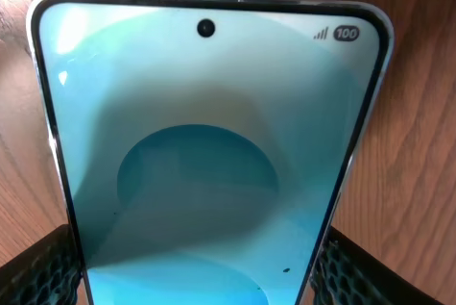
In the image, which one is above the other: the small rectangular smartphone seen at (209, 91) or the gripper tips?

the small rectangular smartphone seen at (209, 91)

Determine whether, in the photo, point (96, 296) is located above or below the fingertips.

below

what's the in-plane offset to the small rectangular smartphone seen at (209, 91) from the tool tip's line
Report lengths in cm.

0.5 centimetres to the right, 5.1 centimetres up

